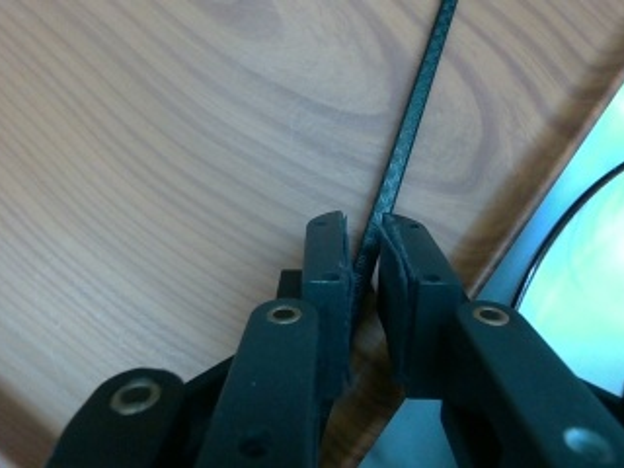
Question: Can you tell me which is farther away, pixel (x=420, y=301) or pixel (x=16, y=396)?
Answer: pixel (x=16, y=396)

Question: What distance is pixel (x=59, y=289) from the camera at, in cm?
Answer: 10 centimetres

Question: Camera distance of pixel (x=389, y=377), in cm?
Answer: 11 centimetres

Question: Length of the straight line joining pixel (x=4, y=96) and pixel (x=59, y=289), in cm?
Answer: 5 centimetres

